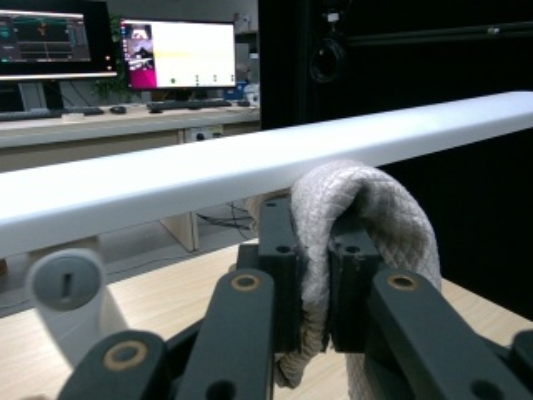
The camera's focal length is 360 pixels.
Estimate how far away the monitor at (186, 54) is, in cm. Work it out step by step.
True size ~ 59.4 cm
Edge pixels: (124, 54), (234, 54)
Apparent size = 234 - 124 = 110 px
Distance = focal length * true size / apparent size = 360 * 59.4 / 110 = 194.4 cm
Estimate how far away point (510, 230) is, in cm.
112.9
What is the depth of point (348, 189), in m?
0.090
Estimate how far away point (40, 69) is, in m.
1.693
